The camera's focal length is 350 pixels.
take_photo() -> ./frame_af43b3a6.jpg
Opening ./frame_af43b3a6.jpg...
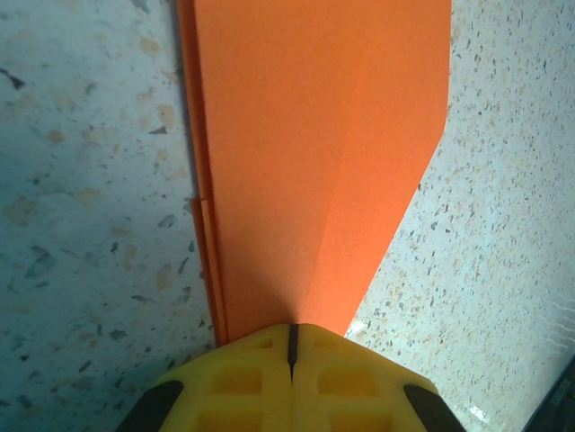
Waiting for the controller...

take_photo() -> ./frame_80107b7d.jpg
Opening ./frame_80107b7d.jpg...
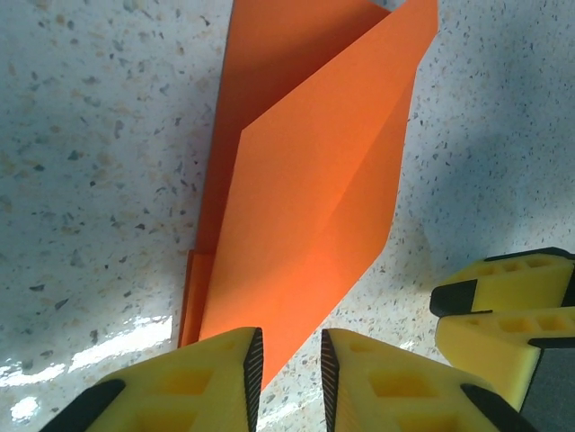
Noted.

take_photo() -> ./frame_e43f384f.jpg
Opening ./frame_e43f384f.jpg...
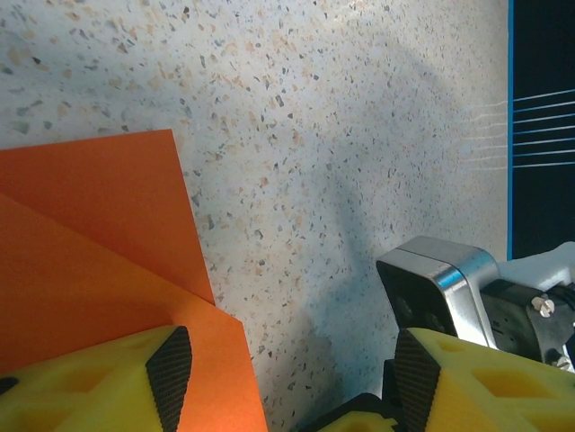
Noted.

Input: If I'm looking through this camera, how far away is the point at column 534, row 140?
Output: About 55.3 cm.
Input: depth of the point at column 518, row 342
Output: The point at column 518, row 342 sits about 10.3 cm away.
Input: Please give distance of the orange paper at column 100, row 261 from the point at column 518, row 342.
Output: It comes to 11.6 cm.
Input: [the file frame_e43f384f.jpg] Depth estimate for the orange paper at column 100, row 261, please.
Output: It's about 7.8 cm away.
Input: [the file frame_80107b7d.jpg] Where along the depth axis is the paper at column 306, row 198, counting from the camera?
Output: The depth is 11.9 cm.
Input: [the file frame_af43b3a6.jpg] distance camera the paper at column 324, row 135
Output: 8.7 cm from the camera.
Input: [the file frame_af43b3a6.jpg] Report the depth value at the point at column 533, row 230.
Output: Maybe 21.2 cm.
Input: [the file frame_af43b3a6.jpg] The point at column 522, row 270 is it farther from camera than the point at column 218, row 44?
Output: yes
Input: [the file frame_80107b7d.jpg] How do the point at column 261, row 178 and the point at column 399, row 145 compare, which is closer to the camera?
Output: The point at column 261, row 178 is closer to the camera.
